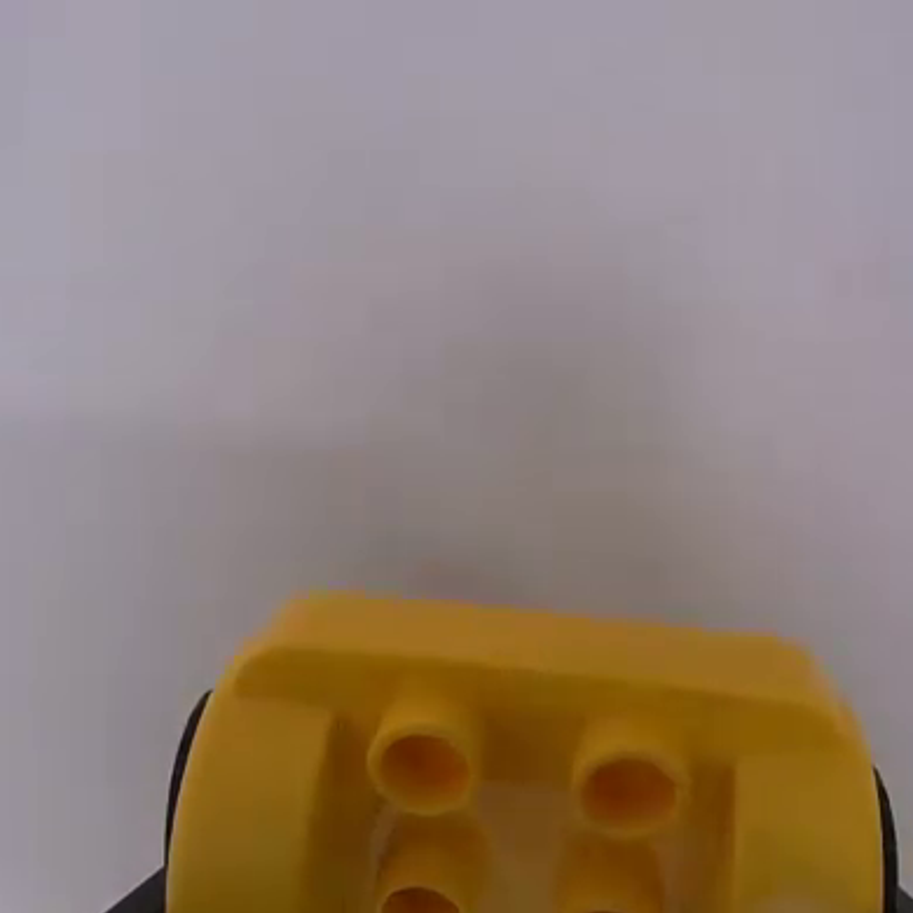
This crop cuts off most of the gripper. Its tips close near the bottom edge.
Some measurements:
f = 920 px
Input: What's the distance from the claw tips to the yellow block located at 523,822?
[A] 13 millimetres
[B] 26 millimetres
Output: B
